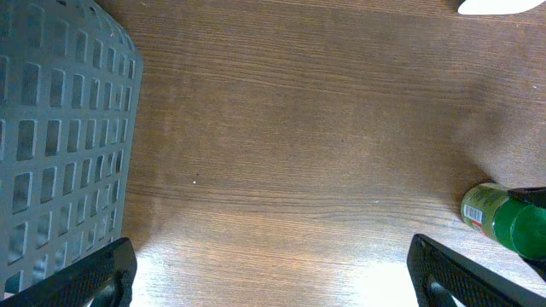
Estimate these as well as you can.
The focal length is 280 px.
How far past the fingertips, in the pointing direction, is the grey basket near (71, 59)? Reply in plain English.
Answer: 6.0 inches more.
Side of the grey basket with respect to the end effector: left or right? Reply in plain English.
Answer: For the grey basket, it's left.
